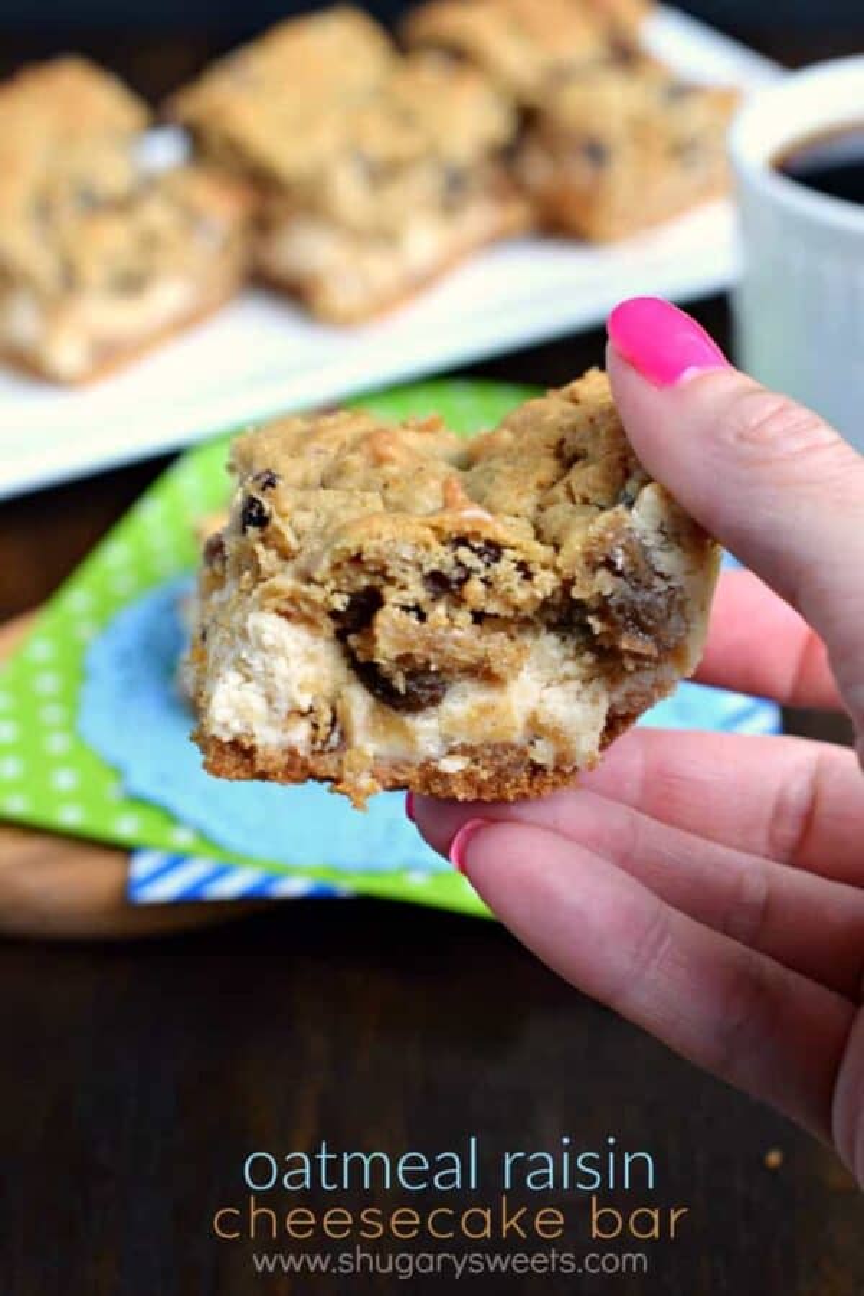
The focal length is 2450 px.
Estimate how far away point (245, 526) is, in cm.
29.5
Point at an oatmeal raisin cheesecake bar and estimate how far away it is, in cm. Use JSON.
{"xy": [444, 599], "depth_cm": 28.7}
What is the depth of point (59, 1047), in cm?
35.1
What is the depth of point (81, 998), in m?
0.359
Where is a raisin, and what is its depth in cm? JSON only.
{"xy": [406, 696], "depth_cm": 29.0}
